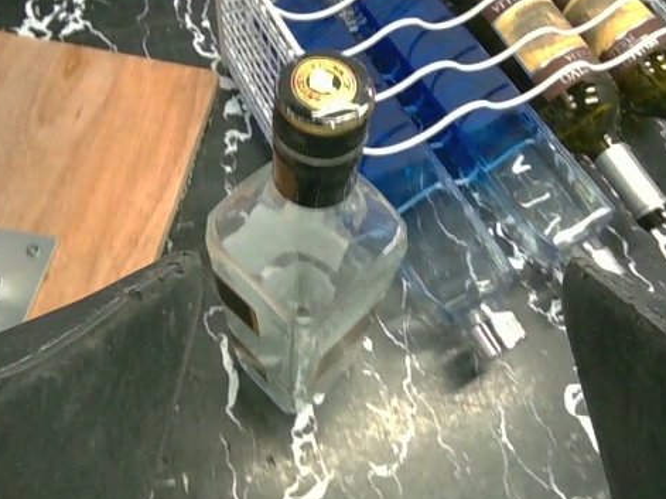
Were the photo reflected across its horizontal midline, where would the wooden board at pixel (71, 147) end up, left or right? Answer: Left
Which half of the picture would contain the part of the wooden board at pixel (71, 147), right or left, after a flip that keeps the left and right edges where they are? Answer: Left
